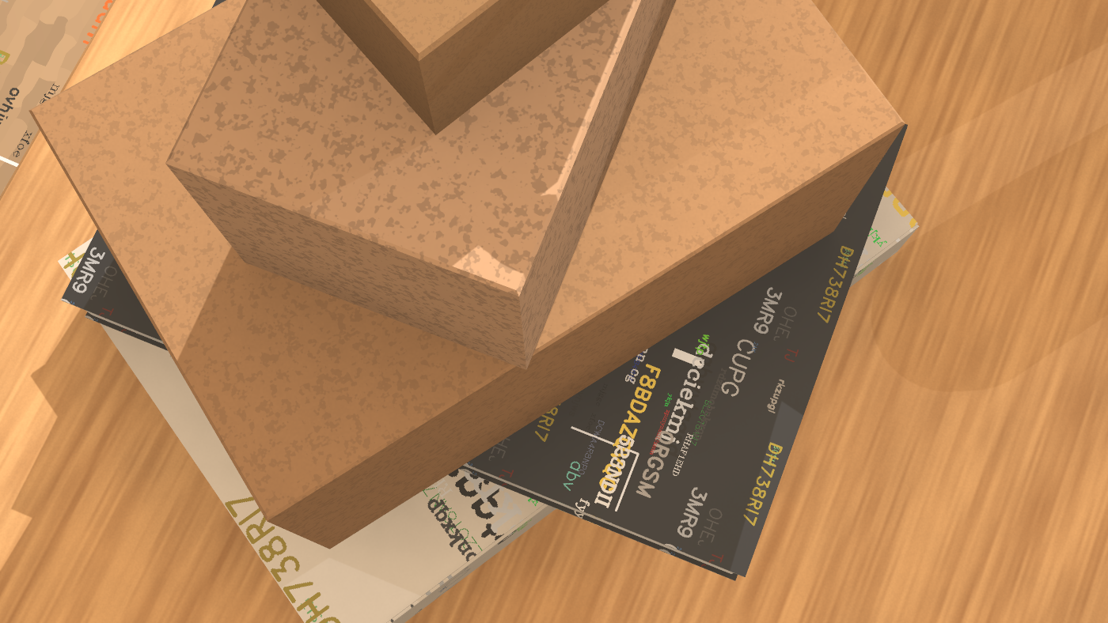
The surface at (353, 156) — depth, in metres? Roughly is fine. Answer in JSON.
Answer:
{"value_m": 0.26}
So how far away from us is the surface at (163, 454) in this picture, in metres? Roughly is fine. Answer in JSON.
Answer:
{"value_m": 0.46}
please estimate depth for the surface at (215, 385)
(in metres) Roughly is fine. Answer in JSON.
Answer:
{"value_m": 0.32}
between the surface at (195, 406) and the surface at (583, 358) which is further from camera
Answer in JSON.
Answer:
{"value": "surface at (195, 406)"}
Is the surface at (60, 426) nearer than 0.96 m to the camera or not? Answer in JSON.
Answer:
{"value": true}
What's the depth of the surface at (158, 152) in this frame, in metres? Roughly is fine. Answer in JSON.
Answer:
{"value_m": 0.33}
